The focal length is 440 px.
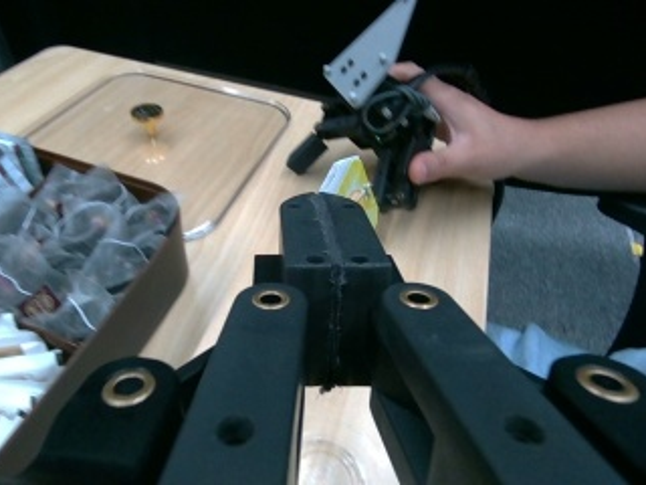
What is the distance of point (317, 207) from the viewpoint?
5.29 inches

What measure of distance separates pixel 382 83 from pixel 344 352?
268 millimetres

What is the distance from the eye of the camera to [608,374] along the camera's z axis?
0.065 meters

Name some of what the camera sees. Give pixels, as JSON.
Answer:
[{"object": "packet", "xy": [354, 182]}]

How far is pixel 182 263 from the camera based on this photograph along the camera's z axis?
31.2 centimetres

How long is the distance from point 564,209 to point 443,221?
4.121 feet

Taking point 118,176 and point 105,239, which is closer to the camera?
point 105,239

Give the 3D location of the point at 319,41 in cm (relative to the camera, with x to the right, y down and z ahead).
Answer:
(-0.5, -27.5, 60.0)

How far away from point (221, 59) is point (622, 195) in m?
0.562

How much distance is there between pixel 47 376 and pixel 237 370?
8.52 inches

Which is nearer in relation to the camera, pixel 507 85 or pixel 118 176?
pixel 118 176

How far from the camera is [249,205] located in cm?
40.0

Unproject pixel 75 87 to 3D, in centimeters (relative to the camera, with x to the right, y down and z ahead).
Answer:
(-30.1, -18.8, 50.7)

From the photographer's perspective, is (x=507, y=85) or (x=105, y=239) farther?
(x=507, y=85)

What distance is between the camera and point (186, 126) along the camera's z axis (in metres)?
0.473

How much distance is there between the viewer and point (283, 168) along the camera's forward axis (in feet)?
1.453

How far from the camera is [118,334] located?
0.815 ft

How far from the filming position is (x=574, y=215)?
4.790 ft
